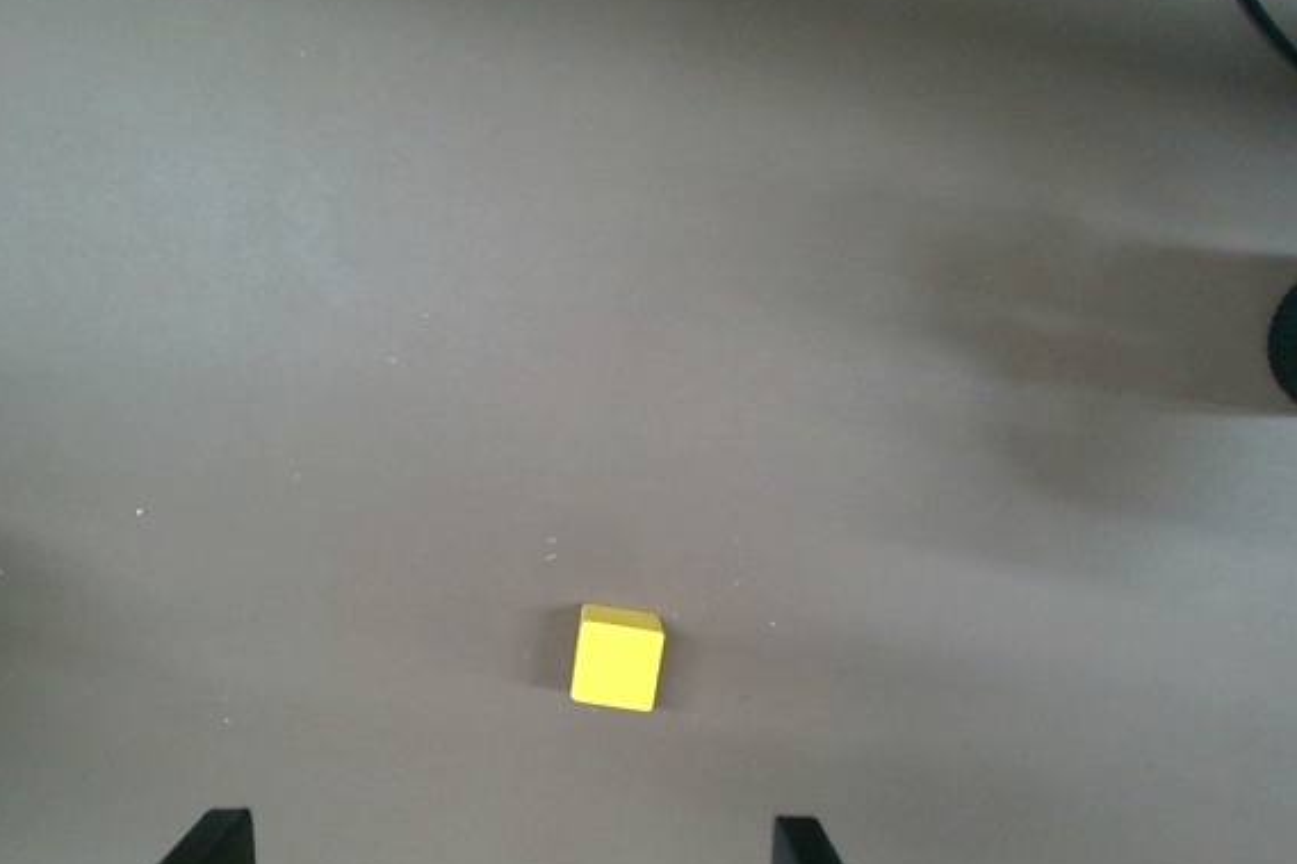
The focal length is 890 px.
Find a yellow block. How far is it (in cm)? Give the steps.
Location: (616, 655)
Edge pixels: (577, 652), (658, 664)
Span in the image = √((658 − 577)² + (664 − 652)²) = 82 px
Actual span ≈ 4.8 cm
Depth = focal length × actual span / span in the image = 890 × 4.8 / 82 = 52.1 cm
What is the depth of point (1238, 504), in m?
0.55
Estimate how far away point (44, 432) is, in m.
0.56
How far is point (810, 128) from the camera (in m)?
0.53
